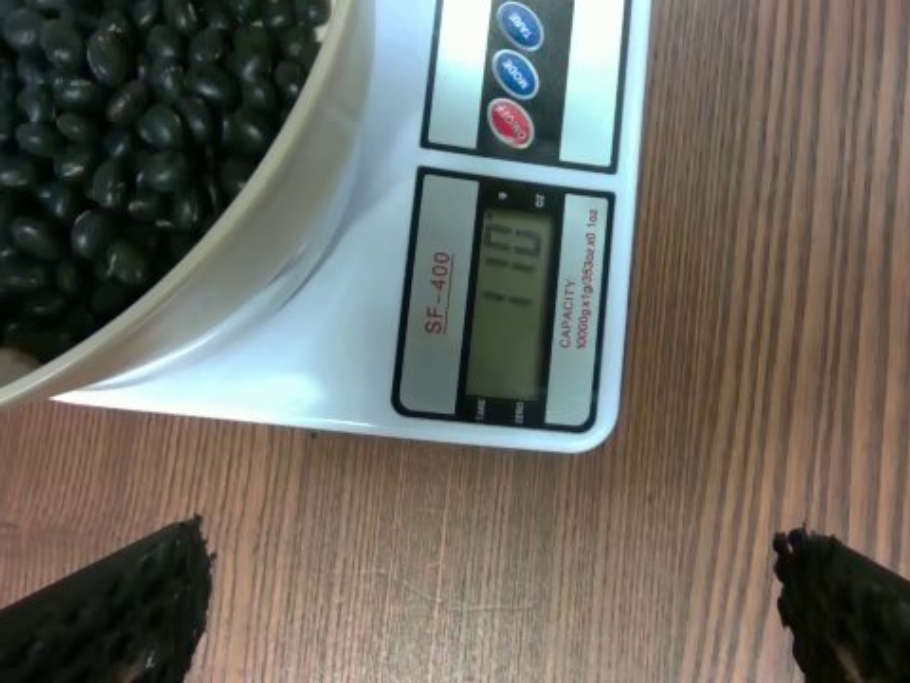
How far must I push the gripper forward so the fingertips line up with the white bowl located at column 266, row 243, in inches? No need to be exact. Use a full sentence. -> Along where the gripper points, the separation between its tips and the white bowl located at column 266, row 243 is 1 inch.
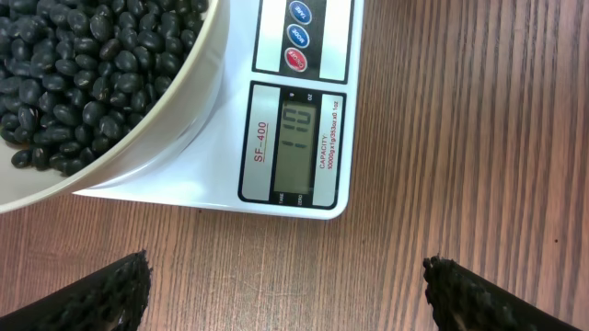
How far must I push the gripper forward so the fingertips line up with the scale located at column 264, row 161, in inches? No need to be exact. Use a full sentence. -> Along where the gripper points, the separation between its tips and the scale located at column 264, row 161 is 3 inches.
